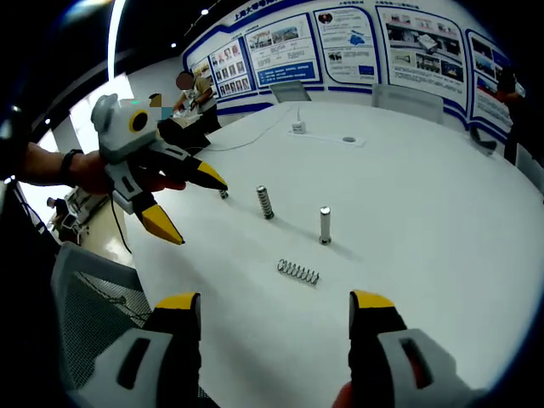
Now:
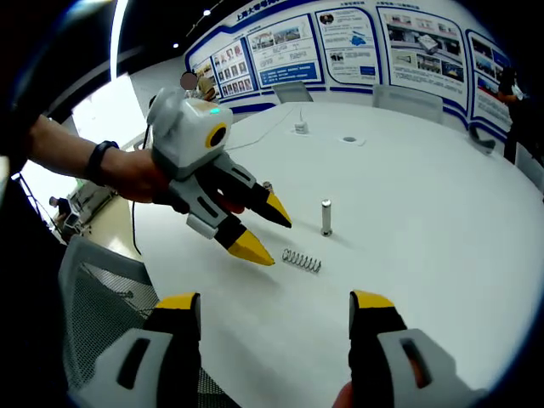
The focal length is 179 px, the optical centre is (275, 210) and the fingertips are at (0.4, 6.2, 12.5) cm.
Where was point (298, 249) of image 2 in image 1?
[295, 259]
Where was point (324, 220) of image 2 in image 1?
[322, 228]
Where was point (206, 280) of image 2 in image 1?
[201, 288]
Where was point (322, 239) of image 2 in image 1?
[320, 248]
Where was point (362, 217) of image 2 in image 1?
[363, 223]
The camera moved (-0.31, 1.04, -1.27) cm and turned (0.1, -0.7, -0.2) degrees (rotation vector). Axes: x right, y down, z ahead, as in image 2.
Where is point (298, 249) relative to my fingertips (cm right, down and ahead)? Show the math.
Match in image 1: (295, 259)
Lens distortion: small
With the camera's turn undone = (295, 259) rotated by (-0.1, 0.7, 0.2) degrees = (297, 259)
Shift in y = 259 − 249 = 10 px
Pixels from centre = 259 − 210 = 49 px
Depth = (focal length × move down − pixels from centre × move ahead) ÷ shift = (179 × 1.04 − 49 × (-1.27)) ÷ 10 = (186.16 − (-62.23)) ÷ 10 = 248.39 ÷ 10 = 24.8 cm
Right of the camera = (x − centre x) × depth ÷ focal length = (298 − 275) × 24.8 ÷ 179 = 3.2 cm
Down from the camera = (y − centre y) × depth ÷ focal length = (249 − 210) × 24.8 ÷ 179 = 5.4 cm
Offset = (right, down, depth) − fingertips = (3.2, 5.4, 24.8) − (0.4, 6.2, 12.5) = (2.8, -0.8, 12.3) cm
Between the fingers? no
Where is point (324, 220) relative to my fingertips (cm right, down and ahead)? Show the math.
Match in image 1: (322, 228)
Lens distortion: small
With the camera's turn undone = (322, 228) rotated by (-0.1, 0.7, 0.2) degrees = (324, 229)
Shift in y = 229 − 220 = 9 px, too small to triangulate
Estimated depth ≈ 23.1 cm
Right of the camera ≈ 6.5 cm
Down from the camera ≈ 1.3 cm
Offset = (right, down, depth) − fingertips = (6.5, 1.3, 23.1) − (0.4, 6.2, 12.5) = (6.1, -4.9, 10.6) cm
Between the fingers? no
